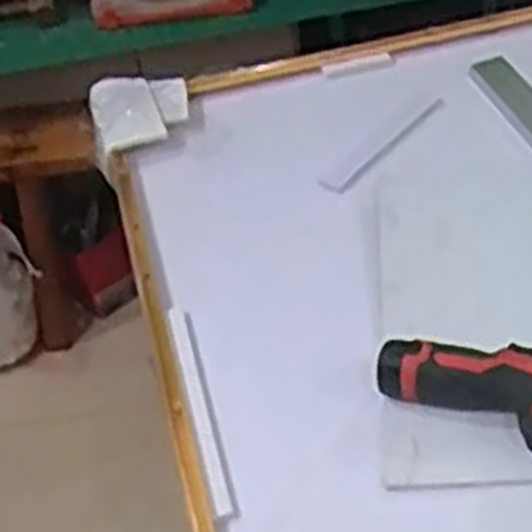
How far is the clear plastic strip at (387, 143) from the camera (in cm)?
111.0
